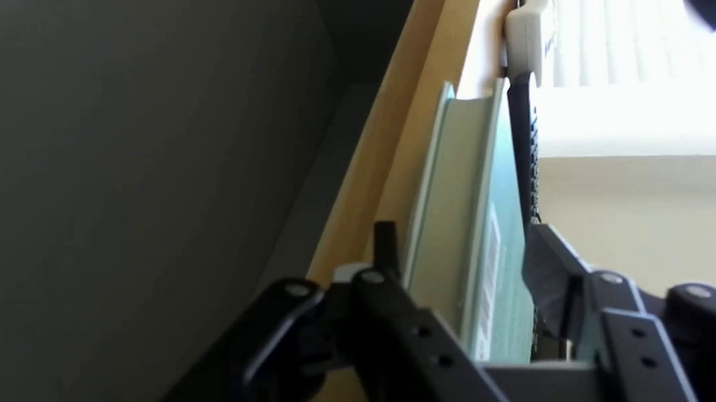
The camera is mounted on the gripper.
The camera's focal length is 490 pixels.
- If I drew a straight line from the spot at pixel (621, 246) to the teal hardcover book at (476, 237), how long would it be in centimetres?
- about 67.3 cm
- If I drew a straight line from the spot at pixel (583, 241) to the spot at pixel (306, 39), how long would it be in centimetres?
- about 50.7 cm
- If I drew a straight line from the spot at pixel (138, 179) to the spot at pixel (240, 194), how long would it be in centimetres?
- about 11.8 cm
